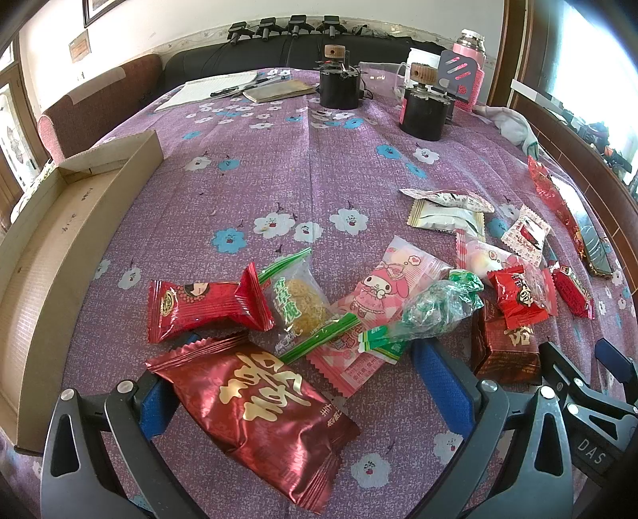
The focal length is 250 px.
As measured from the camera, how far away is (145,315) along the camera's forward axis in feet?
0.386

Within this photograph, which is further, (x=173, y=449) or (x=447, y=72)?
(x=447, y=72)

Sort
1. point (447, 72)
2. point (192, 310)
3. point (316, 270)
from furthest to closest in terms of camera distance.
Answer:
1. point (447, 72)
2. point (316, 270)
3. point (192, 310)

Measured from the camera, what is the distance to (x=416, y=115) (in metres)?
0.227

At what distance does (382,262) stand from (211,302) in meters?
0.085

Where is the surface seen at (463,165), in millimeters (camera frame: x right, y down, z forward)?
(165, -102, 207)

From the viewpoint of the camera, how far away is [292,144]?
0.709 feet

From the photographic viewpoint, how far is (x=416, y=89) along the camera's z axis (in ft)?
0.734

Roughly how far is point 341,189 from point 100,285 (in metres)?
0.192

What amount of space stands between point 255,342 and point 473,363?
0.364 feet

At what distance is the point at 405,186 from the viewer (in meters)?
0.182

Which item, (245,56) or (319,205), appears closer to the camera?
(319,205)

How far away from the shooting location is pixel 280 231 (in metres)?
0.154

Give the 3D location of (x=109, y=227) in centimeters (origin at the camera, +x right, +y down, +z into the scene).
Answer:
(-15.5, -2.7, 14.5)

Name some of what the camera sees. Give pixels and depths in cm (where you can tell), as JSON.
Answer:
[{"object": "bright red wrapper", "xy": [199, 305], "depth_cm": 10.5}, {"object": "dark red foil snack bag", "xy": [255, 415], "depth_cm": 6.6}, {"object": "clear green-striped packet", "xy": [301, 303]}, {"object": "pink cartoon packet", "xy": [383, 295], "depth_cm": 10.9}, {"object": "purple flowered tablecloth", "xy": [279, 159], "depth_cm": 20.1}, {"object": "cardboard box", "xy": [48, 255]}]

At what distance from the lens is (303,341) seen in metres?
0.100

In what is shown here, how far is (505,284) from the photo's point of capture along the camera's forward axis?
10.4 cm

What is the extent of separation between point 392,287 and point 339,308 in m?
0.027
